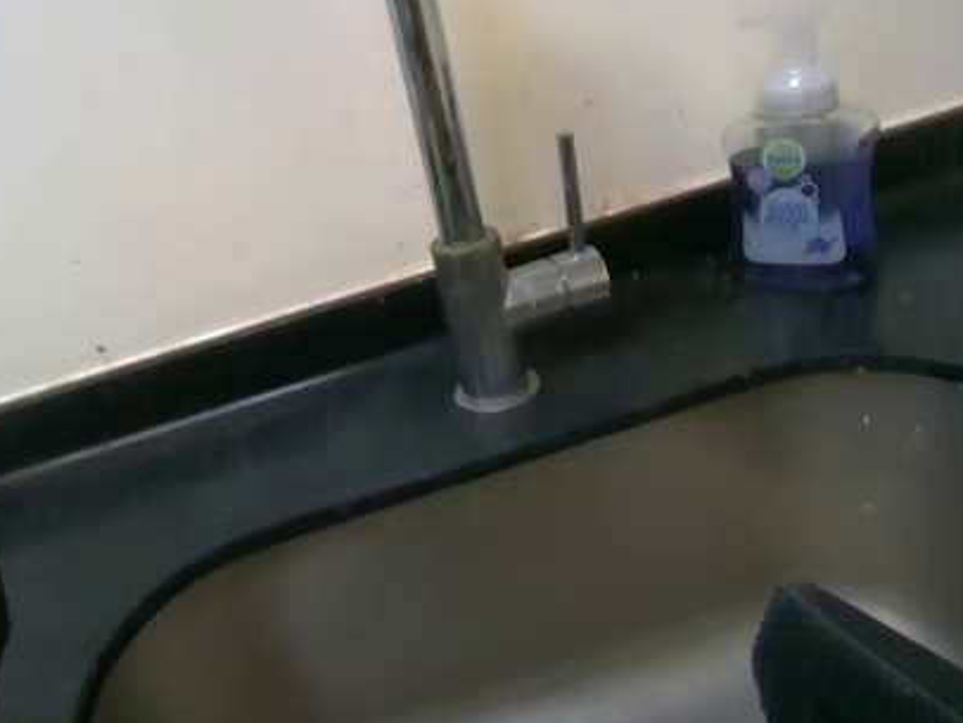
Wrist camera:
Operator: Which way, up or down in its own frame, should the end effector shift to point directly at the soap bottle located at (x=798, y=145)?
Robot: down
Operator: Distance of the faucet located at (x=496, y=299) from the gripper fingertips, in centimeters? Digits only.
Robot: 30.7
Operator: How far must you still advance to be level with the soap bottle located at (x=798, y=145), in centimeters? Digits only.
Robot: 36.7
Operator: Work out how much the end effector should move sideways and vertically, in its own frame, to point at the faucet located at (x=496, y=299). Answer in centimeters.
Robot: right by 5.4, down by 9.9
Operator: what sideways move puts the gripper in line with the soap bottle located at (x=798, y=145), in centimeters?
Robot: right by 22.9
